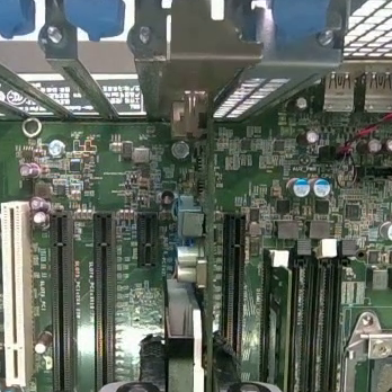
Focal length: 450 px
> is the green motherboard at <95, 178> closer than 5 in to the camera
No
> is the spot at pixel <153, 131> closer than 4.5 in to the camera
No
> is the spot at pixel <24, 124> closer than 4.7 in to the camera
No
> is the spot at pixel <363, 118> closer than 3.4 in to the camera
No
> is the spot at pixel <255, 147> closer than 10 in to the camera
Yes
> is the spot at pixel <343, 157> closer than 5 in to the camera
No
